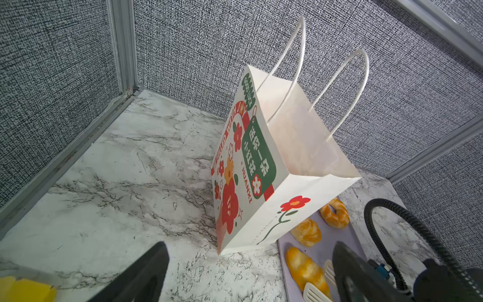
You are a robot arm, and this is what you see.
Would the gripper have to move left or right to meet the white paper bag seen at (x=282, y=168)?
Right
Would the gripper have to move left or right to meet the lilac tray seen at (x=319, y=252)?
Right
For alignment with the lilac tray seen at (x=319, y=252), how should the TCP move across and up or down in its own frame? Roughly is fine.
Right 18 centimeters / down 30 centimeters
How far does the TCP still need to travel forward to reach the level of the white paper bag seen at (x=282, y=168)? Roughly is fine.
8 centimeters
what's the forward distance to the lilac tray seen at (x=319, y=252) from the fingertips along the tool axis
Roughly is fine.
21 centimeters
